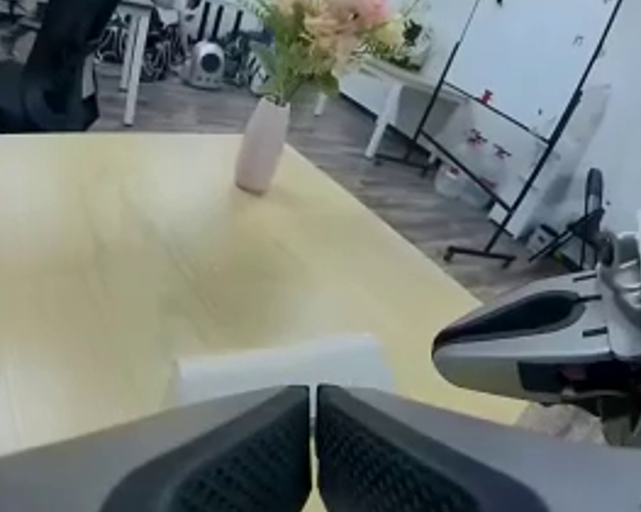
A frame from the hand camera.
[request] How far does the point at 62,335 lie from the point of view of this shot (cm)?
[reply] 25.2 cm
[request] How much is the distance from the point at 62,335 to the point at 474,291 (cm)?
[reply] 219.5 cm
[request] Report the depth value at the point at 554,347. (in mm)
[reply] 173 mm
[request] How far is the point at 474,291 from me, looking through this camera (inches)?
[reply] 84.2 in
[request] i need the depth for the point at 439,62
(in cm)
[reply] 355.4 cm
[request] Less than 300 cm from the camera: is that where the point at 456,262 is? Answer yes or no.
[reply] yes
